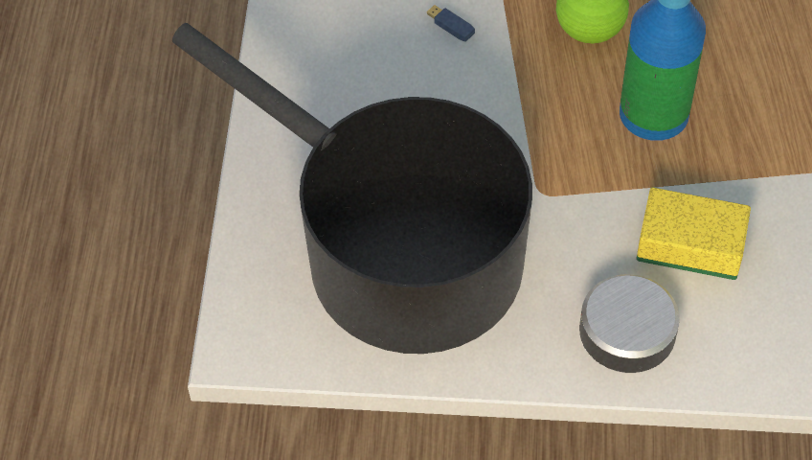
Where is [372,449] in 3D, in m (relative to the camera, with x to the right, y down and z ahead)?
(-0.042, 0.277, 2.190)

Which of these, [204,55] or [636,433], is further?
[636,433]

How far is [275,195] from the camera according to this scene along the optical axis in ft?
5.34

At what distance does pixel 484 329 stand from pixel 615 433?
2.335 ft

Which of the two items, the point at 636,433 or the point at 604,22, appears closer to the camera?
the point at 604,22

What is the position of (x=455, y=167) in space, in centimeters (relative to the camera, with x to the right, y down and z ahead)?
(4.6, -5.8, 161.2)

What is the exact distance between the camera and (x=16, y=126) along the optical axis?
97.85 inches

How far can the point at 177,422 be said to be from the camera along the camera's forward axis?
7.270 feet

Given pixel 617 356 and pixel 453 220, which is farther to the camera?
pixel 453 220

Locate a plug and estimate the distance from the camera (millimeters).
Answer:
(451, 23), 1730 millimeters

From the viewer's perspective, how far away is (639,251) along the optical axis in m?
1.57

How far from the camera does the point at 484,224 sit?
1.60 m

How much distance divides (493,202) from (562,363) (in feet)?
0.58

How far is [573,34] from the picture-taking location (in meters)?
1.70

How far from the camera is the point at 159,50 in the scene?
2560 mm

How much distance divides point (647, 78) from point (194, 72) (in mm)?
1091

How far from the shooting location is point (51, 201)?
7.909 ft

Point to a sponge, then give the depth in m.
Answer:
[693,233], 1.553 m

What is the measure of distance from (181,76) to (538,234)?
3.476 feet
